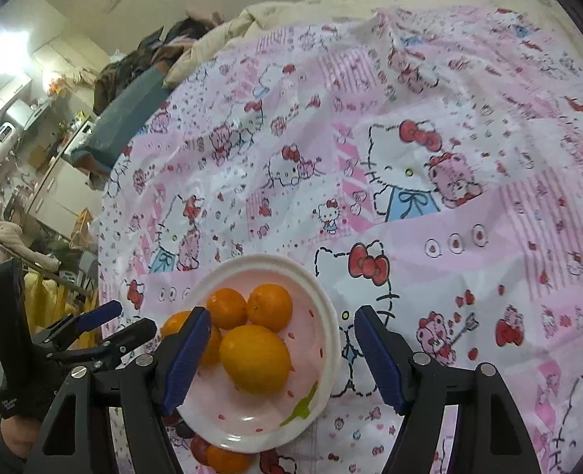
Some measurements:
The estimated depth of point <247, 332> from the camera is 18.4 cm.
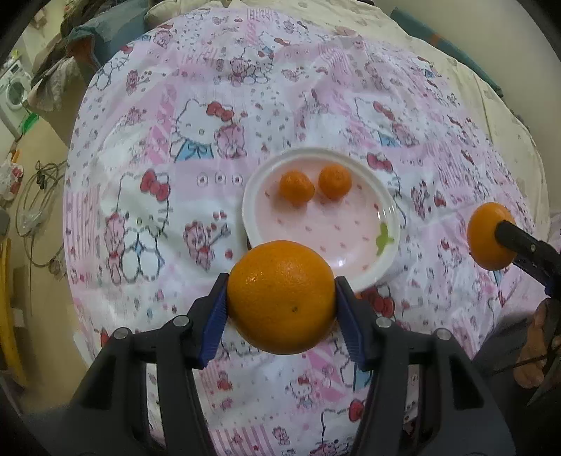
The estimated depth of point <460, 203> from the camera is 30.9 cm.
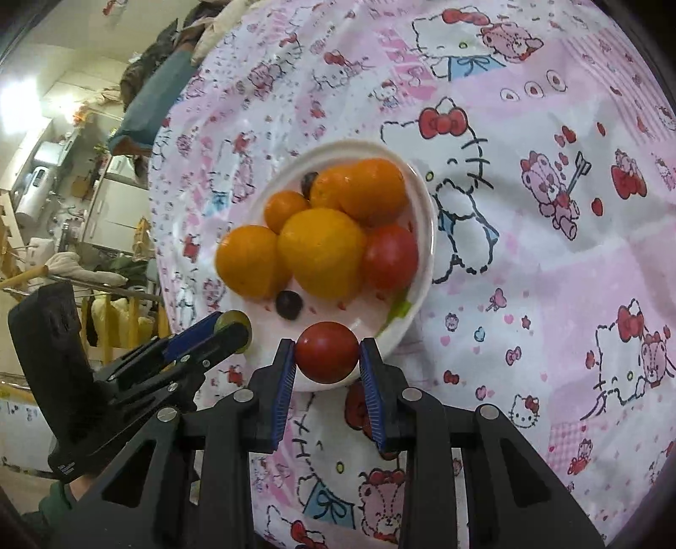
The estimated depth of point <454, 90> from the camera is 13.7 cm.
